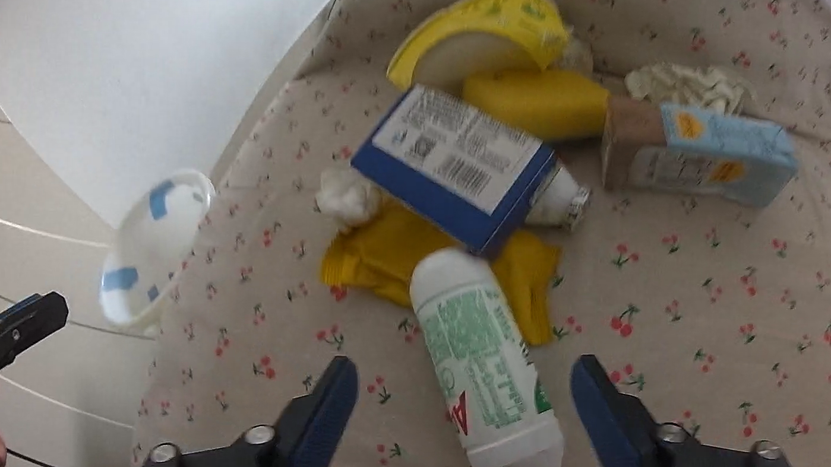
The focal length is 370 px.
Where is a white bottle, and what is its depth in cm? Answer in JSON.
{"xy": [501, 410], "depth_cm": 12.4}
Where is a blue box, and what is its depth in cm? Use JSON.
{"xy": [468, 171], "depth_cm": 15.8}
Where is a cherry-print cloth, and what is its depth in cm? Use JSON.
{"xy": [748, 324], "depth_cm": 15.4}
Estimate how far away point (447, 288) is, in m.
0.149
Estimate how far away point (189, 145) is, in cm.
58.2
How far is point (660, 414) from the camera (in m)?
0.144
